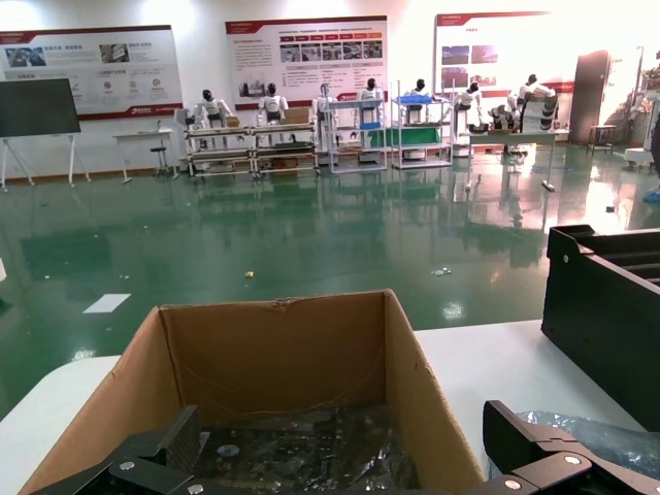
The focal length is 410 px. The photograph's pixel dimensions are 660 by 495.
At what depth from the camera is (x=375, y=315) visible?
41.5cm

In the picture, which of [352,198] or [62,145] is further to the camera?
[62,145]

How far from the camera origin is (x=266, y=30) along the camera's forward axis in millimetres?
6238

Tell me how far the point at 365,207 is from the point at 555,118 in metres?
2.164

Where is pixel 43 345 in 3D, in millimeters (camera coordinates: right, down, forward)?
(-1600, 567, 2258)

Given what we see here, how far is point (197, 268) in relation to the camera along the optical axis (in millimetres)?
3155

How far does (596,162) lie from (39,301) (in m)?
6.580

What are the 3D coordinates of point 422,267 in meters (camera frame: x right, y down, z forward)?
(0.696, 0.162, 2.974)

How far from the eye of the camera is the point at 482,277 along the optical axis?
274.9 cm

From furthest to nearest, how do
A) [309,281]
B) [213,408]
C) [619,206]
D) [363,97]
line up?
[363,97], [619,206], [309,281], [213,408]

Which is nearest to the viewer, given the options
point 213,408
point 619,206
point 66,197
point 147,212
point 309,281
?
point 213,408

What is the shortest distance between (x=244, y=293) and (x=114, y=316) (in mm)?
815

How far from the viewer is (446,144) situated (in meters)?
6.087

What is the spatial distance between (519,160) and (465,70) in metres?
1.673

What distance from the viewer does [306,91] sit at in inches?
257.25

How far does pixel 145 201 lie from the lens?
16.984 ft

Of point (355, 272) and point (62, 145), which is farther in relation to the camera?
point (62, 145)

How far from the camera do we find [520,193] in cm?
464.8

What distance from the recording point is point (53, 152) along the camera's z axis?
615.8cm

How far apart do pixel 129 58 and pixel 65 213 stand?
2.724 meters

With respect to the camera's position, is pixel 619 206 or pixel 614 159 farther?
pixel 614 159

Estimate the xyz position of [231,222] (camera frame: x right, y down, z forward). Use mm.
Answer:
(-1007, -245, 4259)

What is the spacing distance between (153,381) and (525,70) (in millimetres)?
7440
